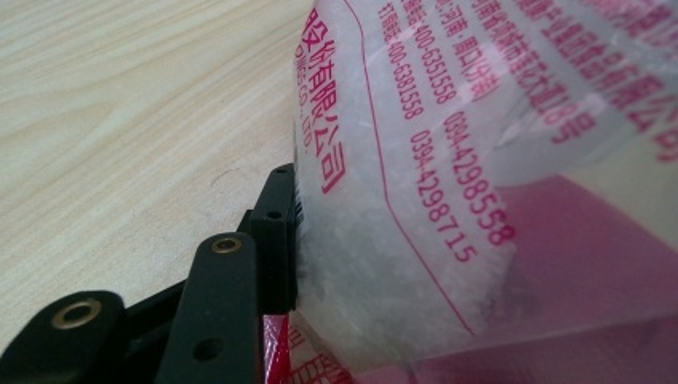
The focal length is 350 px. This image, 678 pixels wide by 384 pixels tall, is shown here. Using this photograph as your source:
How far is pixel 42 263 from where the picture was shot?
10.7 cm

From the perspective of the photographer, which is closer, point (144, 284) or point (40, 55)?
point (144, 284)

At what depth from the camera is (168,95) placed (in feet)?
0.48

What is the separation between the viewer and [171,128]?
0.450ft

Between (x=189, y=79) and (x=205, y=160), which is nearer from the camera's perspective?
(x=205, y=160)

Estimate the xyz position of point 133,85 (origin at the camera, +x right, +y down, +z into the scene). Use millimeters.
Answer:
(-87, -45, 147)

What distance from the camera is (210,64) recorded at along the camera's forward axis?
157 millimetres

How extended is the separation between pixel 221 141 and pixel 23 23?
0.12m

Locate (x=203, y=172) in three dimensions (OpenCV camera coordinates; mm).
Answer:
(-50, -7, 129)

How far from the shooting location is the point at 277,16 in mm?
180

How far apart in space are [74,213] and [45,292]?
0.086 ft

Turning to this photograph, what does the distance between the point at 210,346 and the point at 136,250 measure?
78 mm

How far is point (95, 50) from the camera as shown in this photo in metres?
0.16

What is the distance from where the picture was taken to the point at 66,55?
0.15m

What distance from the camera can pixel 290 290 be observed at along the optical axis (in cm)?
8.5

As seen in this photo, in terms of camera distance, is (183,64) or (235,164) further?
(183,64)

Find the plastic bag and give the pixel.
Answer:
(482,160)

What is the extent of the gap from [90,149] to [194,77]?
0.05 meters
